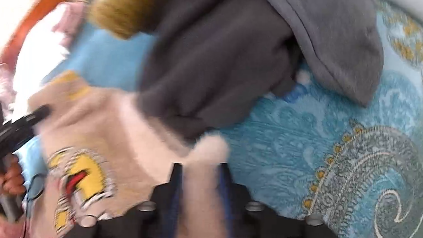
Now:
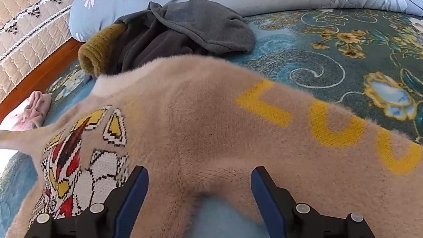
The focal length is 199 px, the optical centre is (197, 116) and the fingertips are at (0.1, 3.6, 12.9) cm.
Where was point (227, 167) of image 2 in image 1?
out of view
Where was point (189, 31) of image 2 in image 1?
[295, 18]
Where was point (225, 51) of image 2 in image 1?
[335, 91]
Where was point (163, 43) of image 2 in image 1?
[239, 28]
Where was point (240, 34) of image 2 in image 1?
[371, 73]
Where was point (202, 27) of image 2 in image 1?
[318, 16]
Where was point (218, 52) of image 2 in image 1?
[324, 85]
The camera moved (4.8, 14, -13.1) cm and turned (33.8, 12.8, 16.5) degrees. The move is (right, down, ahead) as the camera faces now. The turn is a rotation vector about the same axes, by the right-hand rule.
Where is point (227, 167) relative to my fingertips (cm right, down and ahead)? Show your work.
Match in image 1: out of view, so can't triangulate
Estimated depth ~ 14.3 cm
Right of the camera = (x - centre x) * depth / focal length = (227 - 197) * 14.3 / 199 = 2.2 cm
Down from the camera = (y - centre y) * depth / focal length = (167 - 116) * 14.3 / 199 = 3.7 cm
Offset = (right, down, depth) - fingertips = (2.2, 3.7, 14.3) - (0.1, 3.6, 12.9) = (2.1, 0.1, 1.4) cm
Between the fingers? maybe
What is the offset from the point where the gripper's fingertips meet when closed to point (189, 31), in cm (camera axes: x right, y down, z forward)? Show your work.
Match in image 1: (295, 18)
Lens distortion: significant, but it mostly cancels in the depth
Corrected for the turn = (295, 18) rotated by (-33.8, -12.8, -16.5) degrees = (226, 130)
Shift in y = 130 - 31 = 99 px
Pixels from centre = 130 - 116 = 14 px
Depth = (focal length * move down - pixels from centre * move ahead) / shift = (199 * 14 - 14 * (-13.1)) / 99 = (2786 - (-183.4)) / 99 = 2969.4 / 99 = 30.0 cm
Right of the camera ~ -1.4 cm
Down from the camera ~ -13.9 cm
Offset = (right, down, depth) - fingertips = (-1.4, -13.9, 30.0) - (0.1, 3.6, 12.9) = (-1.5, -17.5, 17.1) cm
Between the fingers? no
